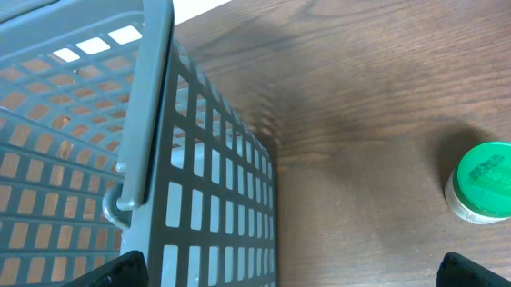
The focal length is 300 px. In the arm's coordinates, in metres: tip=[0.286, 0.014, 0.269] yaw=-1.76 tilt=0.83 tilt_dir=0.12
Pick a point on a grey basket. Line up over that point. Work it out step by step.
Grey basket: at (115, 108)
Going straight down, the gripper lands at: (366, 263)
Gap right in the picture: about -0.246 m
Gap up in the picture: about 0.162 m
Picture right, in the arm's axes = (cos(yaw), sin(yaw)) = (cos(-1.76), sin(-1.76)) = (-0.188, -0.982)
Picture up, in the arm's axes = (-sin(yaw), cos(yaw)) = (0.982, -0.188)
Move = gap right * picture right + gap up * picture up = -0.246 * (-0.188, -0.982) + 0.162 * (0.982, -0.188) = (0.205, 0.211) m
Goal = tip + move = (0.286, 0.014) + (0.205, 0.211) = (0.491, 0.225) m
Length of the move = sqrt(0.205^2 + 0.211^2) = 0.294 m
Lined up already (within 0.02 m)? 0.294 >= 0.02, so no
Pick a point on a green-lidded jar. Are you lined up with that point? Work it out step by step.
Green-lidded jar: at (495, 183)
Going straight down, the gripper lands at: (366, 263)
Gap right in the picture: about 0.121 m
Gap up in the picture: about 0.066 m
Picture right, in the arm's axes = (cos(yaw), sin(yaw)) = (cos(-1.76), sin(-1.76)) = (-0.188, -0.982)
Picture up, in the arm's axes = (-sin(yaw), cos(yaw)) = (0.982, -0.188)
Move = gap right * picture right + gap up * picture up = 0.121 * (-0.188, -0.982) + 0.066 * (0.982, -0.188) = (0.042, -0.131) m
Goal = tip + move = (0.286, 0.014) + (0.042, -0.131) = (0.328, -0.117) m
Length of the move = sqrt(0.042^2 + (-0.131)^2) = 0.138 m
Lined up (within 0.02 m)? 0.138 >= 0.02, so no
